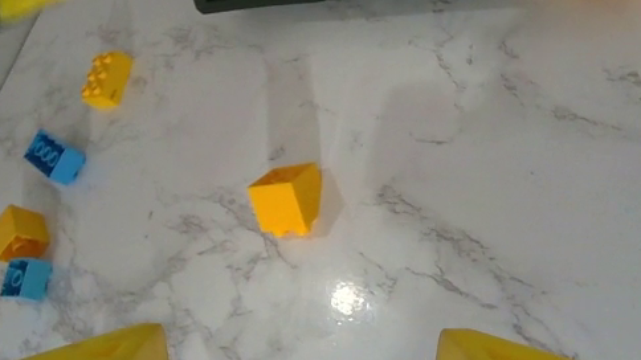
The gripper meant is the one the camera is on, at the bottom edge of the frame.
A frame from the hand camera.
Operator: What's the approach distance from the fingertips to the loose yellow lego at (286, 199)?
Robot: 183 mm
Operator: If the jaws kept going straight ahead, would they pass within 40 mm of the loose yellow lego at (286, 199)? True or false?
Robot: false
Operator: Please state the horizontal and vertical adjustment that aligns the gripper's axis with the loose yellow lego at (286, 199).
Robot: left 9 mm, down 73 mm
